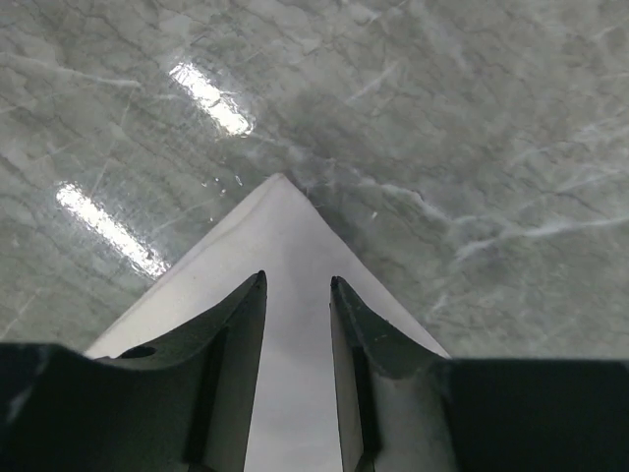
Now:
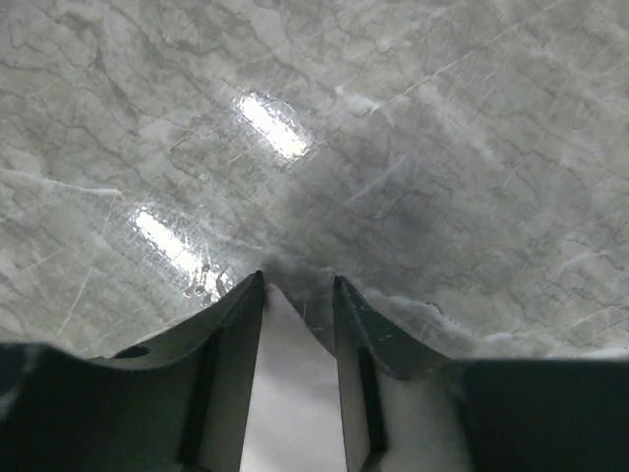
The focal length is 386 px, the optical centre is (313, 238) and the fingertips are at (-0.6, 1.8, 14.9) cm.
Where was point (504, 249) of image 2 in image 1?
[472, 145]
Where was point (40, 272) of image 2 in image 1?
[55, 163]
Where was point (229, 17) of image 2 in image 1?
out of view
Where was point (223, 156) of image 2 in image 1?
[240, 54]
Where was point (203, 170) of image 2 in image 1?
[222, 66]
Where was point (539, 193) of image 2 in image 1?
[499, 98]
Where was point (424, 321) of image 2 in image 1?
[409, 206]
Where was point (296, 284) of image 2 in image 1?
[304, 174]
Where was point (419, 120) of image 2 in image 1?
[409, 31]
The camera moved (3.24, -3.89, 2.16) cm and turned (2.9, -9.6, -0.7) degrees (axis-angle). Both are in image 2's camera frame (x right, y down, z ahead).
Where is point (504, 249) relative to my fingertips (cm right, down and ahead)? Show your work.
Same point in image 1: (472, 145)
Lens distortion: small
Without the rotation = (472, 145) rotated by (-2.9, 9.6, 0.7) degrees = (553, 161)
Shift in y = 161 - 249 = -88 px
Pixels from centre = 161 - 238 = -77 px
Depth = (focal length · move down - pixels from centre · move ahead) / shift = (386 · (-3.89) - (-77) · 2.16) / (-88) = (-1501.54 - (-166.32)) / (-88) = -1335.22 / (-88) = 15.2 cm
Right of the camera = (x - centre x) · depth / focal length = (504 - 313) · 15.2 / 386 = 7.5 cm
Down from the camera = (y - centre y) · depth / focal length = (249 - 238) · 15.2 / 386 = 0.4 cm
From the fingertips = (right, down, depth) - fingertips = (7.5, 0.4, 15.2) - (-0.6, 1.8, 14.9) = (8.1, -1.4, 0.3) cm
If I closed now, would that point be between the fingertips? no
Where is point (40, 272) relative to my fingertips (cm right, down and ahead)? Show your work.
Same point in image 1: (55, 163)
Lens distortion: small
Without the rotation = (55, 163) rotated by (-2.9, 9.6, 0.7) degrees = (142, 186)
Shift in x = 142 - 40 = 102 px
Pixels from centre = 142 - 313 = -171 px
Depth = (focal length · move right - pixels from centre · move ahead) / shift = (386 · 3.24 - (-171) · 2.16) / 102 = (1250.64 - (-369.36)) / 102 = 1620 / 102 = 15.9 cm
Right of the camera ≈ -11.4 cm
Down from the camera ≈ 1.4 cm
From the fingertips = (right, down, depth) - fingertips = (-11.4, 1.4, 15.9) - (-0.6, 1.8, 14.9) = (-10.8, -0.4, 1.0) cm
If I closed now, would that point be between the fingertips? no
